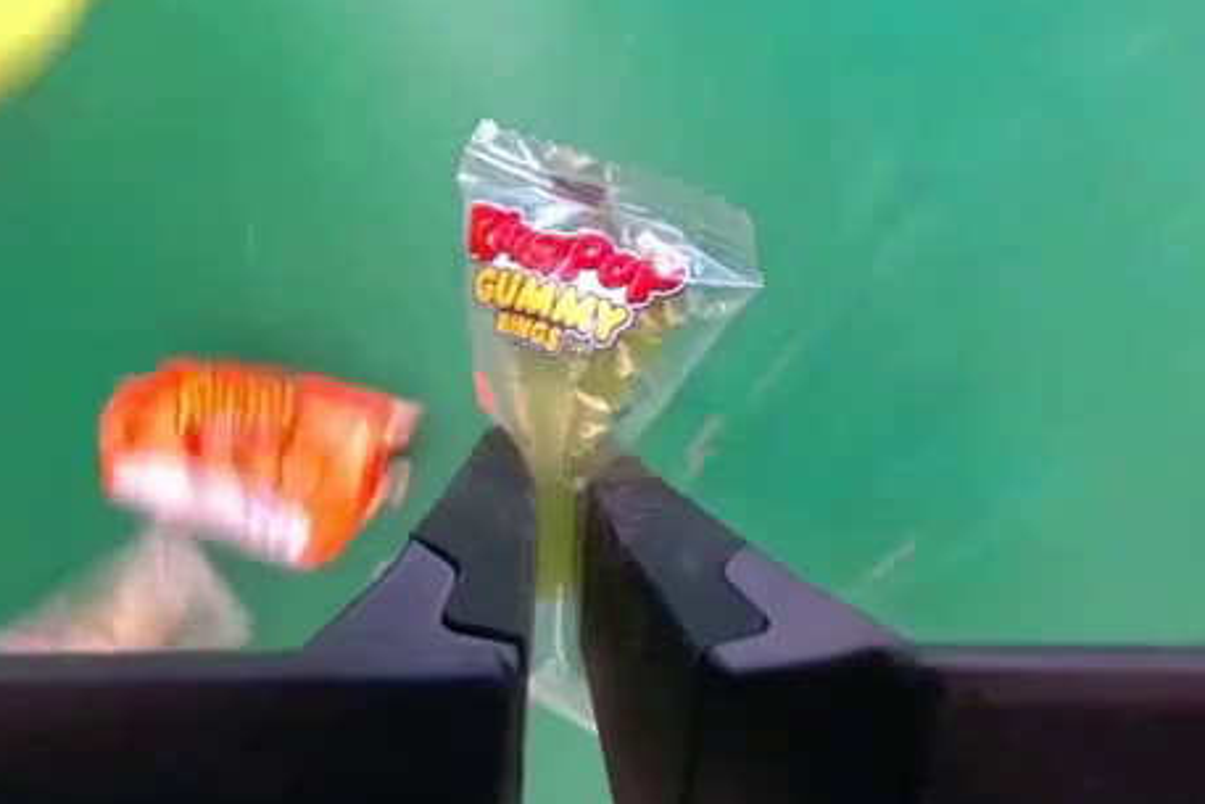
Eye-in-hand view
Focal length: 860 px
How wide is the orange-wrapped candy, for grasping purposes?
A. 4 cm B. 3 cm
A
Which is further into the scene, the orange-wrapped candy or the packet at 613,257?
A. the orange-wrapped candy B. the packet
A
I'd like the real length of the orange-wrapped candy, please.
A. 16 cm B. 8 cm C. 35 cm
B
